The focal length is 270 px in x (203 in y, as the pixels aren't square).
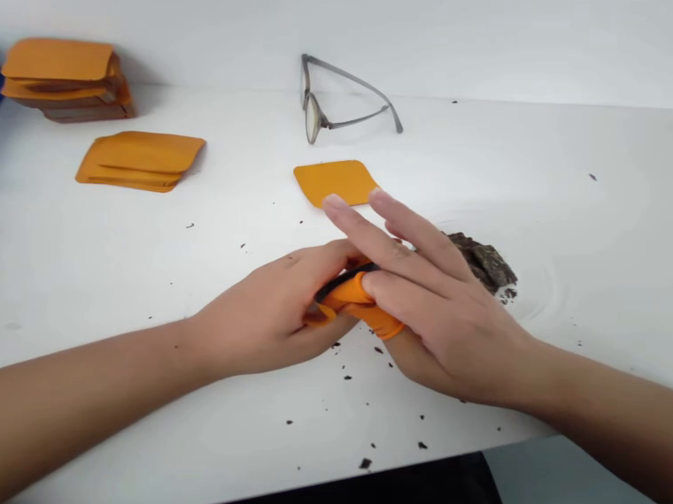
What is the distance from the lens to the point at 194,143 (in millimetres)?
272

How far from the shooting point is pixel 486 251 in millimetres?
250

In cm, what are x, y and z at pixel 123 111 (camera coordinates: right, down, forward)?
(-21.0, -18.3, 27.5)

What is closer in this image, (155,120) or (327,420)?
(327,420)

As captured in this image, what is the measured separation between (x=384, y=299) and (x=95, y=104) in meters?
0.34

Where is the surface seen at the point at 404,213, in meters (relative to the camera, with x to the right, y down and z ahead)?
(0.034, -0.025, 0.138)

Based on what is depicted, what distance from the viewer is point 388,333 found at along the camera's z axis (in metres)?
0.14

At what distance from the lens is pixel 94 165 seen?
24.4 centimetres

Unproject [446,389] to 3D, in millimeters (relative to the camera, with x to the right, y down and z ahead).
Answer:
(54, 89, 131)

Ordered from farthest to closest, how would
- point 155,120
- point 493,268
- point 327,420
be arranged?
1. point 155,120
2. point 493,268
3. point 327,420

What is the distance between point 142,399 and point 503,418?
0.23m

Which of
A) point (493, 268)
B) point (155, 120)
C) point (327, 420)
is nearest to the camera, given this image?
point (327, 420)

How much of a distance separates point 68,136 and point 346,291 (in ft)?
1.10

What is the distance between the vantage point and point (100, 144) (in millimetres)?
259

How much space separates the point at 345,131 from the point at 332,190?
11.9cm

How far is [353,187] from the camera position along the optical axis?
28.3 centimetres

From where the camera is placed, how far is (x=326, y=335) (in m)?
0.15

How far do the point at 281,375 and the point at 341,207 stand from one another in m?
0.16

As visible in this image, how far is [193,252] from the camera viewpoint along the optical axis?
223 millimetres

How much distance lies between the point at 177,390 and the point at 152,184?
0.727ft

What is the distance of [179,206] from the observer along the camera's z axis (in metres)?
0.24

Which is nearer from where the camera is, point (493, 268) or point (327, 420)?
point (327, 420)
